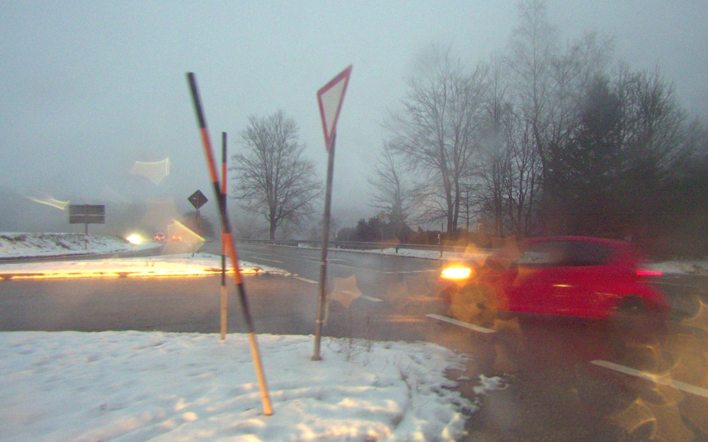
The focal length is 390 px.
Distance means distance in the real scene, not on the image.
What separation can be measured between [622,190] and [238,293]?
2315 cm

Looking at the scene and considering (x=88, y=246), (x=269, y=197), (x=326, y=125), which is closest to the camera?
(x=326, y=125)

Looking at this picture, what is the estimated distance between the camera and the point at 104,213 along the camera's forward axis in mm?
28815

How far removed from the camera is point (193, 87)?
7.76 ft

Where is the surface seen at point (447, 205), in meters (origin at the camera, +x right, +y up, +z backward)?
(7.69, 1.25, -32.28)

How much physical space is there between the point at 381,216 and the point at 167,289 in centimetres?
2006

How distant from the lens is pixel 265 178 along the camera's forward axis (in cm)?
4926

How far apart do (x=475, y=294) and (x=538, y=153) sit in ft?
59.3

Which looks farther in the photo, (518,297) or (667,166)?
(667,166)

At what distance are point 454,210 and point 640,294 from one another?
86.8 ft

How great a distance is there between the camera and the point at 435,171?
29.3 m

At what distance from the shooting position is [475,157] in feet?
85.1

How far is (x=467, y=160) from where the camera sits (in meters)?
25.8

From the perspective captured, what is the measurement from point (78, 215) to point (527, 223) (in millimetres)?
31065

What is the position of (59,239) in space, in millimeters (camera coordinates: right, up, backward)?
(-21007, -1267, -28037)

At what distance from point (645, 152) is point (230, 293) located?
75.6 ft

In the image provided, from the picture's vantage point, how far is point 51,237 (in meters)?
27.8

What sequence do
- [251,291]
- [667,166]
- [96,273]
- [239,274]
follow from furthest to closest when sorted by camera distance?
[667,166] → [239,274] → [96,273] → [251,291]

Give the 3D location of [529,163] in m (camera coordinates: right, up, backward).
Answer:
(9.78, 3.07, -21.79)

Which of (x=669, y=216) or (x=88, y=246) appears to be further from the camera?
(x=88, y=246)

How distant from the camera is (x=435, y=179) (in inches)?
1287

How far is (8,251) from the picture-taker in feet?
61.4

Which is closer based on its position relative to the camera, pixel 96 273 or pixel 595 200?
pixel 96 273
